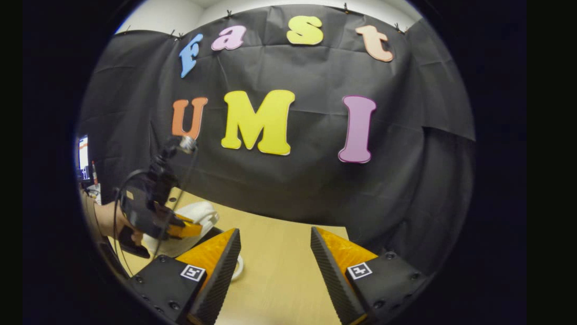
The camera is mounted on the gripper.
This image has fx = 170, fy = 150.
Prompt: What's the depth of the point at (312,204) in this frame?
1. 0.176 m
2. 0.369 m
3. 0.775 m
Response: 3

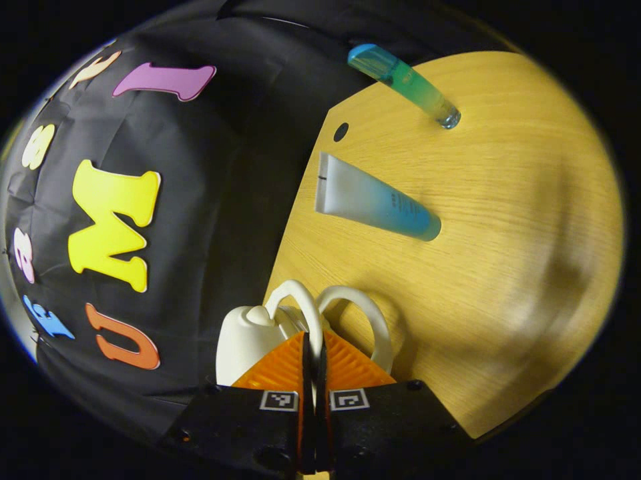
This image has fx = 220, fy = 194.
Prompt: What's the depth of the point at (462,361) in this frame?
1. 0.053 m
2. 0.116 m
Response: 2

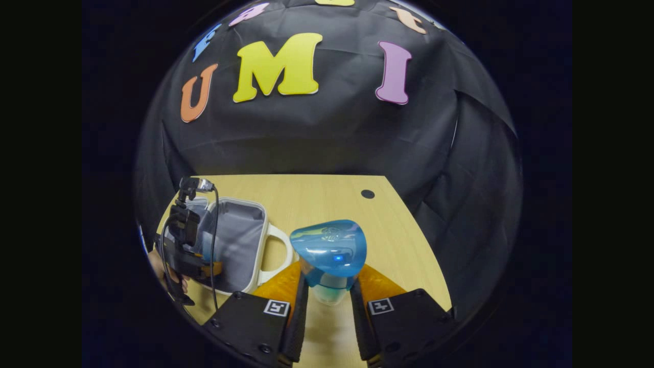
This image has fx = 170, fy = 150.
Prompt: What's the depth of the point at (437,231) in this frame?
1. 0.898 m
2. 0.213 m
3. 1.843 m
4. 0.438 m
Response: 1

